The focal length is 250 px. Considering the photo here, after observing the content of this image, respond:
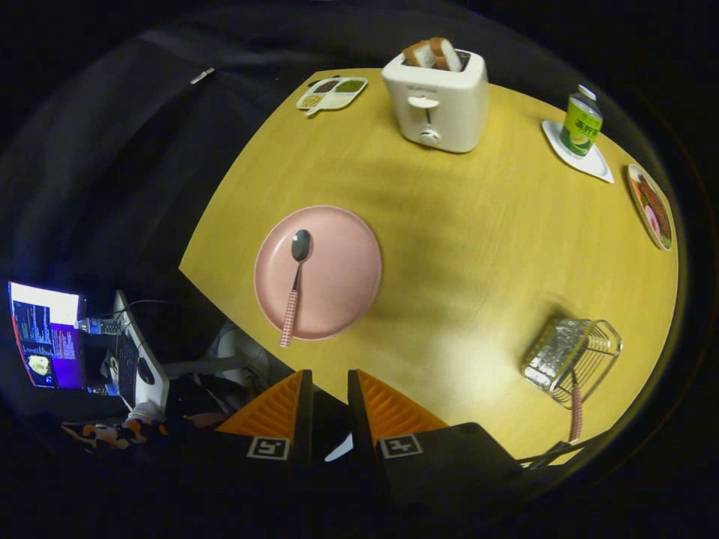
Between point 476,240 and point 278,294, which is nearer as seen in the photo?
point 476,240

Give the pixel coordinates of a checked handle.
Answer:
(576, 413)

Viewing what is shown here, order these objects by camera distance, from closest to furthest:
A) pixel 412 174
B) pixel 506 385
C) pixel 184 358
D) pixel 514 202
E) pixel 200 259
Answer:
1. pixel 506 385
2. pixel 514 202
3. pixel 412 174
4. pixel 200 259
5. pixel 184 358

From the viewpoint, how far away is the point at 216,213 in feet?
1.563

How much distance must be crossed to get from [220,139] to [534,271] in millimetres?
980

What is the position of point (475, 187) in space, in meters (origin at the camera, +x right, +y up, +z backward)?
(0.167, 0.132, -0.302)

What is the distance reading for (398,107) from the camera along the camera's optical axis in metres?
0.275

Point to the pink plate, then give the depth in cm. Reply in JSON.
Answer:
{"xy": [343, 281], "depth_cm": 33.7}

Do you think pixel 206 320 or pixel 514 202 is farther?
pixel 206 320

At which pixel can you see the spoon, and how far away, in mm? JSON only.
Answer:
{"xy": [296, 281], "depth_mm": 356}

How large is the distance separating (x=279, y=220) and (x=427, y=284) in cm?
27.4

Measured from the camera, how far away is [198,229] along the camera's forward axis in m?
0.495

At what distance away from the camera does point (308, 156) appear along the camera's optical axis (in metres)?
0.416

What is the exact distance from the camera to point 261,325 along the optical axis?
38.0 centimetres

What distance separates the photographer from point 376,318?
316 millimetres

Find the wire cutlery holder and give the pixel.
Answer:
(571, 352)

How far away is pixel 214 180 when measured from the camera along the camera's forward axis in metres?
0.743

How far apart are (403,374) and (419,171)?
327 mm

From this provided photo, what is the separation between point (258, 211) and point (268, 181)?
0.250 feet

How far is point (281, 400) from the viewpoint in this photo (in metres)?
0.095

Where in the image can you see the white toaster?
(437, 105)

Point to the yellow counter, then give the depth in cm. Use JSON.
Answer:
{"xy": [482, 247], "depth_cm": 28.7}

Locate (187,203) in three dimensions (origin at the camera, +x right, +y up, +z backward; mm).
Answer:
(-616, 291, -707)
